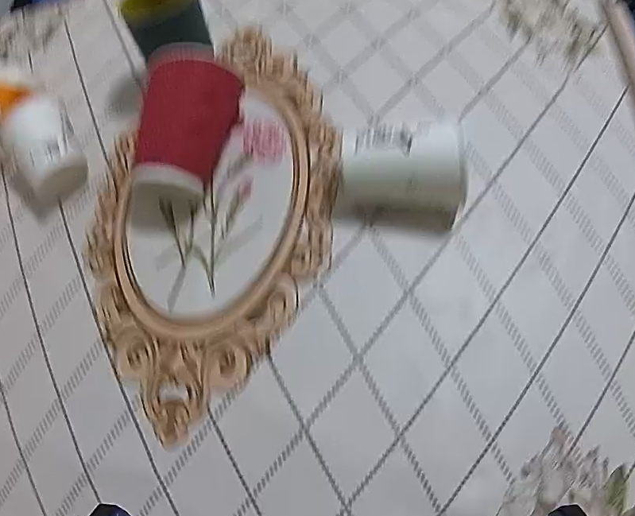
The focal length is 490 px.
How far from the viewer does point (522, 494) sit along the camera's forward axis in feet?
0.957

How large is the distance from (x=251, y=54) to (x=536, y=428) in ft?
1.386

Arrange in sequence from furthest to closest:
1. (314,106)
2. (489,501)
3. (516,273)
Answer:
1. (314,106)
2. (516,273)
3. (489,501)

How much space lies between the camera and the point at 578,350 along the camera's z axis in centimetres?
33.0

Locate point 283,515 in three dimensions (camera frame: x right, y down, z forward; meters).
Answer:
(-0.025, 0.173, 0.298)

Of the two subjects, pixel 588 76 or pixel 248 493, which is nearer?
pixel 248 493

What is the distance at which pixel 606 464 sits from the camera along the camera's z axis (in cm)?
29.3

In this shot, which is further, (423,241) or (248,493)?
(423,241)

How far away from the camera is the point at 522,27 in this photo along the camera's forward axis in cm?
46.5

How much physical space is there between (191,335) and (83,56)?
1.228 ft

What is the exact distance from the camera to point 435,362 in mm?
333

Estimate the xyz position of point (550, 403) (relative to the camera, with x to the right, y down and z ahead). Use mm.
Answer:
(170, 100, 316)

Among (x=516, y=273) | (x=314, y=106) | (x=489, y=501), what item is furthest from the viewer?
(x=314, y=106)

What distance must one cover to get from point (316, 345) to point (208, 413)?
9.2cm

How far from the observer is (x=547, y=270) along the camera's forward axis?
14.00 inches

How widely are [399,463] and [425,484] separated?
0.078ft

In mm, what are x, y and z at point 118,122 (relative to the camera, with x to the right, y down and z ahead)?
(-191, -140, 440)

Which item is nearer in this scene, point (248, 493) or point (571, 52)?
point (248, 493)

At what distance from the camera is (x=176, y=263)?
1.235ft

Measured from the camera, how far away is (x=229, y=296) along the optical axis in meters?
0.362

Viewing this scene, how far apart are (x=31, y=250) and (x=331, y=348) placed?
289mm

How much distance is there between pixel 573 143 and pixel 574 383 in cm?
22.3

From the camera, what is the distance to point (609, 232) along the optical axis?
366 millimetres
